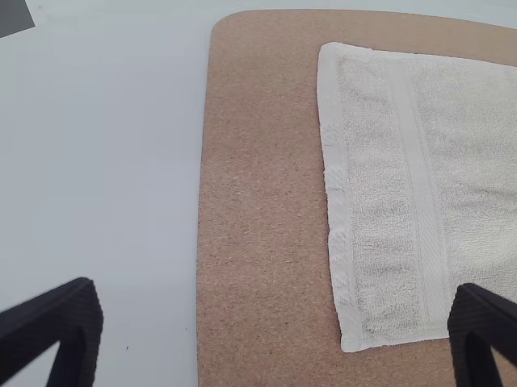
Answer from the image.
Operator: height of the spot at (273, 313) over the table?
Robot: About 0.0 cm.
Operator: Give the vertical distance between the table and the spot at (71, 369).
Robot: About 20.2 cm.
